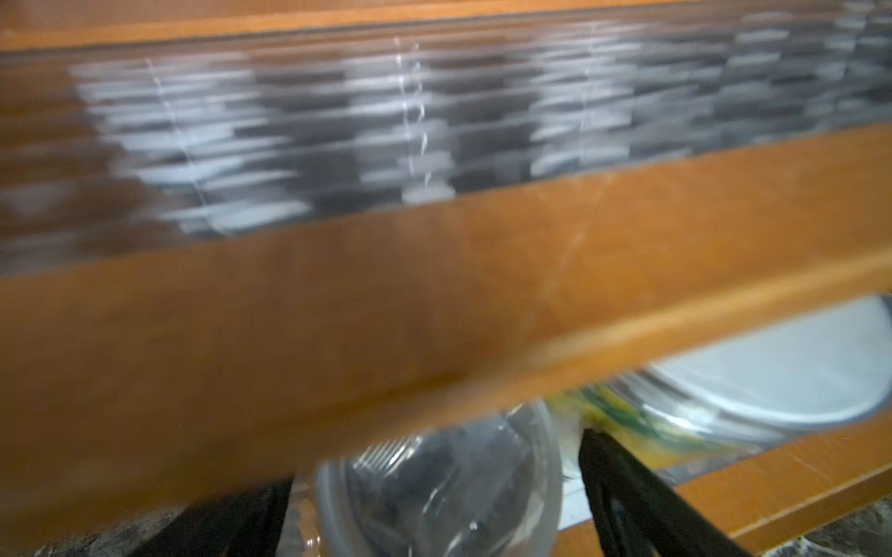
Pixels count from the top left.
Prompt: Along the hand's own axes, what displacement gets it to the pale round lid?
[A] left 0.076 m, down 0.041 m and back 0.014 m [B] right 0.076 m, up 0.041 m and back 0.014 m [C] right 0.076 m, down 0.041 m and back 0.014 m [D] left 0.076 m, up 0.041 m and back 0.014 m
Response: B

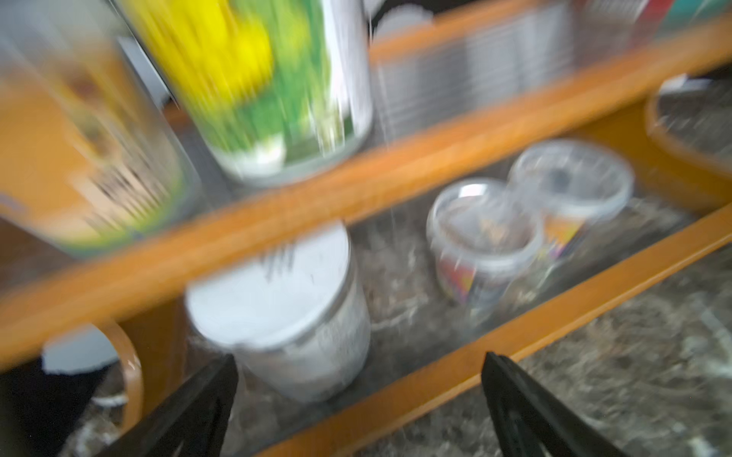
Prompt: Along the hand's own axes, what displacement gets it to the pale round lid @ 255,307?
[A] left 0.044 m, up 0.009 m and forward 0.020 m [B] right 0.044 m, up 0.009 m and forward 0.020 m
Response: A

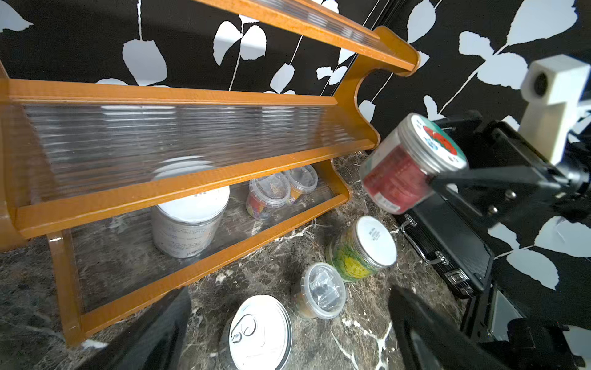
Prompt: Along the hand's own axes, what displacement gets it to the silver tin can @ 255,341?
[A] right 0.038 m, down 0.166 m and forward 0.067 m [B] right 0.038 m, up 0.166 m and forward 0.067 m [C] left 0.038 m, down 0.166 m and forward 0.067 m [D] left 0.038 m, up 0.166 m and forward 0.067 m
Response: C

